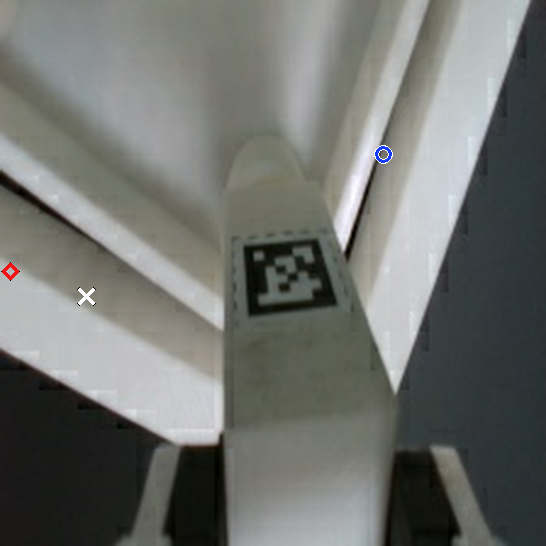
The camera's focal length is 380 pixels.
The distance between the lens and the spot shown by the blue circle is 5.5 inches.
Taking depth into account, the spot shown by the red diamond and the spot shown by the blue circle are 5.2 inches apart.
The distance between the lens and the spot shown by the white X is 5.5 inches.
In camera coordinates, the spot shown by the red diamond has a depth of 5.2 inches.
